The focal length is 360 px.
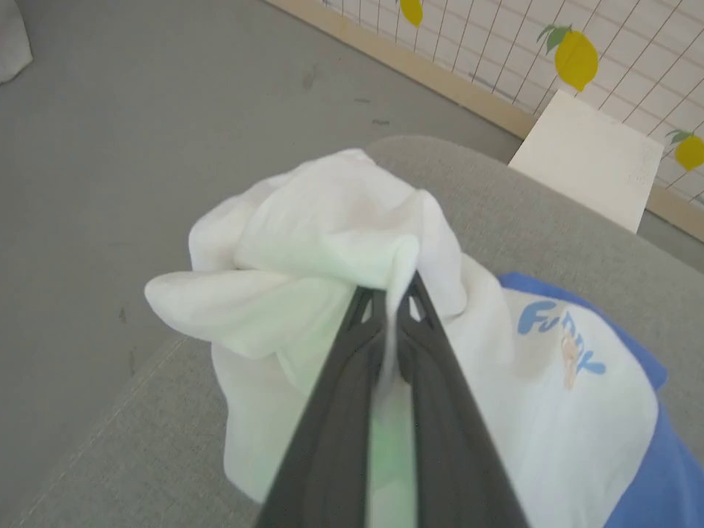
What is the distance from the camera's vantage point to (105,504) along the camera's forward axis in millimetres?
181

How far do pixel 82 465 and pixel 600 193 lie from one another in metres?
0.677

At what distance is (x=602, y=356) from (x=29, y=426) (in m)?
0.716

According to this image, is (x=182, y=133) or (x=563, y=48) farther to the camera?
(x=182, y=133)

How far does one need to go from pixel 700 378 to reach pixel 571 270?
9.7cm

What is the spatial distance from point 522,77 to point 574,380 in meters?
0.712

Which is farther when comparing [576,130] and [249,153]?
[249,153]

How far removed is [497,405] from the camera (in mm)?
139

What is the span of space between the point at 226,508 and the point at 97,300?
0.565 m

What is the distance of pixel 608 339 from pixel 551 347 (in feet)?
0.109

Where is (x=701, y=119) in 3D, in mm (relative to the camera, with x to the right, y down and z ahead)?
(583, -240, 526)

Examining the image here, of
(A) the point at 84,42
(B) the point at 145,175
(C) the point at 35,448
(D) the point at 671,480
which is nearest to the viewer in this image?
(D) the point at 671,480

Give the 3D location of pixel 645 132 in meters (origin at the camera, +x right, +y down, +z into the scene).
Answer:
(0.536, -0.241, 0.594)

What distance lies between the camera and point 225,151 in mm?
746

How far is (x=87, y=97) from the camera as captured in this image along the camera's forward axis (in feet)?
2.623

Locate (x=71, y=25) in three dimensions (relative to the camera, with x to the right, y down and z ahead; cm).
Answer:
(-72.8, -61.8, 90.8)

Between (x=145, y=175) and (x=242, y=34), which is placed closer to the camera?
(x=145, y=175)

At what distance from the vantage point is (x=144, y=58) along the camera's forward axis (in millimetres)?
859

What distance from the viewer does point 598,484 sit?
0.139 metres

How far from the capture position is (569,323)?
0.155 meters

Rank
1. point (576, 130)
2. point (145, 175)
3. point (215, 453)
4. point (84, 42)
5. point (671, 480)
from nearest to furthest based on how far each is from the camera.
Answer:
point (671, 480)
point (215, 453)
point (576, 130)
point (145, 175)
point (84, 42)

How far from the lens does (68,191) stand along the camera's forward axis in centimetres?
69.5

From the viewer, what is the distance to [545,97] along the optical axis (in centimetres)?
66.5
